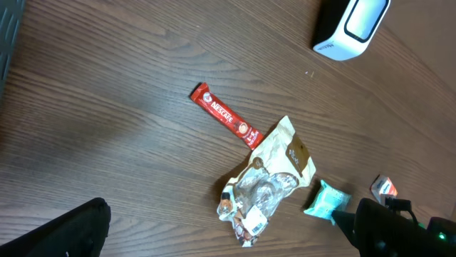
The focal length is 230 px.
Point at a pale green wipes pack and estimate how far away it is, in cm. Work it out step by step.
Location: (331, 200)
Opposite edges: (320, 217), (336, 189)
Size in pixels = sqrt((336 - 320)**2 + (217 - 189)**2) = 32 px
Physical size ~ 7.1 cm
Depth = focal length * physical size / size in pixels = 230 * 7.1 / 32 = 51.0 cm
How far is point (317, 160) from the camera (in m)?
0.508
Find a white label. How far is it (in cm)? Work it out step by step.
Location: (255, 220)
Opposite edges: (246, 228), (262, 214)
Size in pixels = sqrt((262 - 246)**2 + (228 - 214)**2) = 21 px
Physical size ~ 3.8 cm
Depth = focal length * physical size / size in pixels = 230 * 3.8 / 21 = 41.6 cm
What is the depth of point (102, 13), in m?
0.300
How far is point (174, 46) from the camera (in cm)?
34.5
